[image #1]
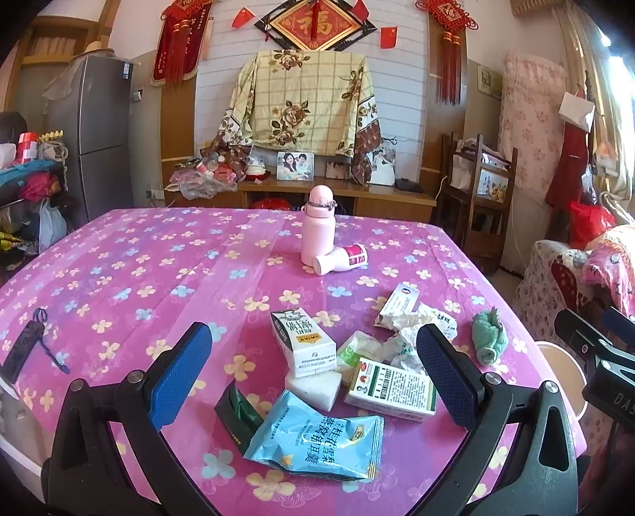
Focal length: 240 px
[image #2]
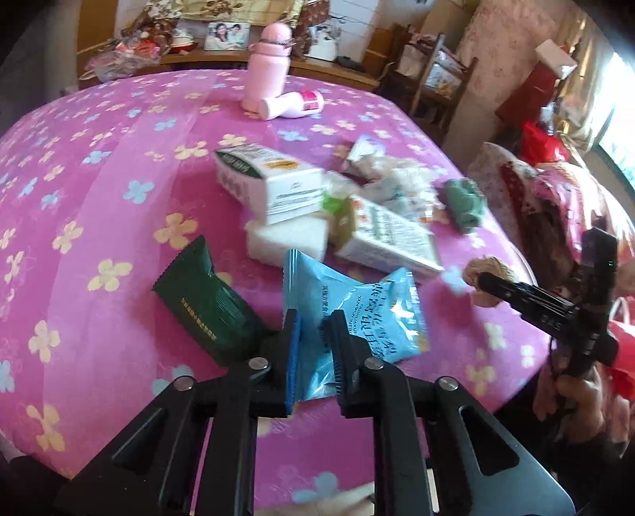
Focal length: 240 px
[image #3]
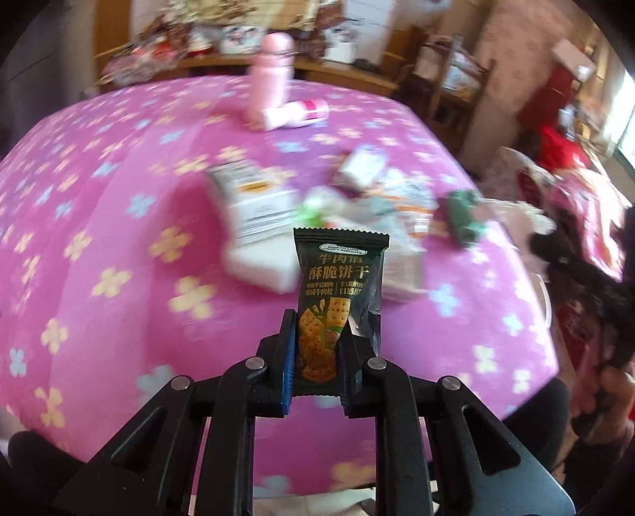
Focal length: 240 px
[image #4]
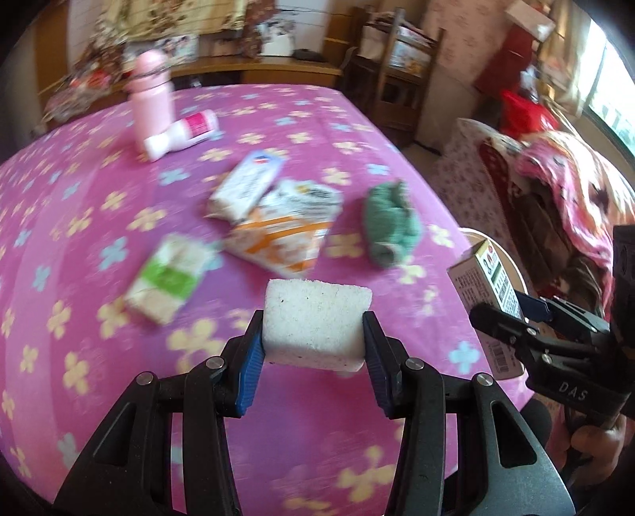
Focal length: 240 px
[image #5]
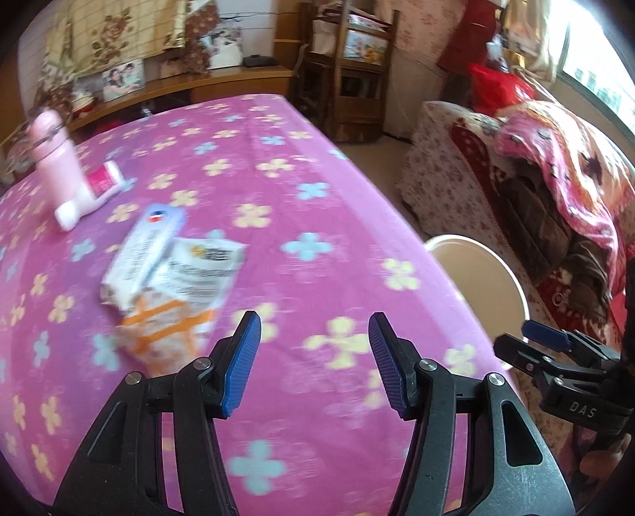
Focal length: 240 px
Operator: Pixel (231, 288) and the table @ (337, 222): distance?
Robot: Around 135 mm, point to point.
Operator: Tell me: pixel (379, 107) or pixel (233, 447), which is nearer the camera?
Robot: Pixel (233, 447) is nearer.
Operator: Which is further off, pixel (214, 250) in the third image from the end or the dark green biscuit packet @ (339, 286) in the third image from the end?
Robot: Pixel (214, 250) in the third image from the end is deeper.
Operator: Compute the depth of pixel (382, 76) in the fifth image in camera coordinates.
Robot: It's 1102 mm away.
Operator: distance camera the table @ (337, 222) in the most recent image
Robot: Depth: 268 mm.
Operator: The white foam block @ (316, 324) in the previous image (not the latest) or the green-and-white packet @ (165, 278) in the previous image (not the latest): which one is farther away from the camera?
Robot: The green-and-white packet lies farther out.
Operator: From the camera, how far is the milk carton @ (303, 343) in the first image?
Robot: It's roughly 246 mm from the lens.
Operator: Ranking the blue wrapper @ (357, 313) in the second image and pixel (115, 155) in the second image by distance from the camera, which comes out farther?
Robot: Pixel (115, 155) in the second image is deeper.
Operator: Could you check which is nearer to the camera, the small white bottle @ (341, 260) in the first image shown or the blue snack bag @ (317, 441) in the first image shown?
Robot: It looks like the blue snack bag is nearer.
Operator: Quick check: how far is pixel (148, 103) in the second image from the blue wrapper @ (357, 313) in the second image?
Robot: My estimate is 530 mm.
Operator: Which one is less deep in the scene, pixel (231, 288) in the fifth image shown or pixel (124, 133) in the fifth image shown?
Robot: Pixel (231, 288) in the fifth image shown is closer to the camera.
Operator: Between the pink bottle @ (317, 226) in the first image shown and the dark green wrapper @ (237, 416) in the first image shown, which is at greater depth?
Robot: Farther: the pink bottle
